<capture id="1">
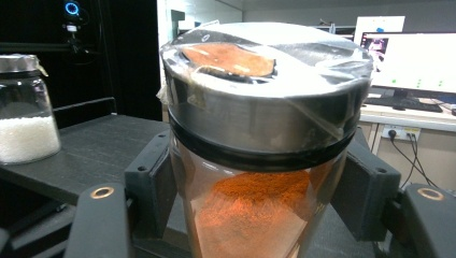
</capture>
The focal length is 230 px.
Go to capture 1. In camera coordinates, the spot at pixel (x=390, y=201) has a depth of 0.07 m.
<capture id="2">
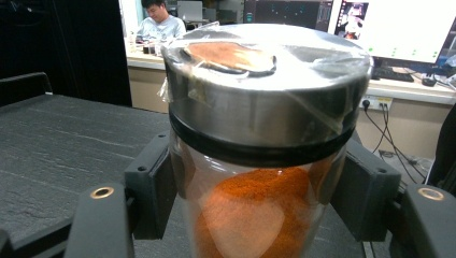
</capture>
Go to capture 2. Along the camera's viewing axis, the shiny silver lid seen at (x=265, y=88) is 0.05 m out.
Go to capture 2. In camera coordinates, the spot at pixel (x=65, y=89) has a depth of 1.33 m.
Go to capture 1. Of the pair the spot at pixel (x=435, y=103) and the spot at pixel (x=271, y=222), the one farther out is the spot at pixel (x=435, y=103).
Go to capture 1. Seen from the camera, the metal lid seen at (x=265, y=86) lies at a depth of 0.05 m.
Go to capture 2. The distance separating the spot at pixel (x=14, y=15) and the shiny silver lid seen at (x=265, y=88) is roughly 1.51 m.
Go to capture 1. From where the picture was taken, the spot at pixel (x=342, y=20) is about 4.06 m away.
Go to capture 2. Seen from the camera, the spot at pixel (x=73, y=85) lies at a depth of 1.29 m.
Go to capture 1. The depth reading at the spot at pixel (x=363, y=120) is 1.32 m.
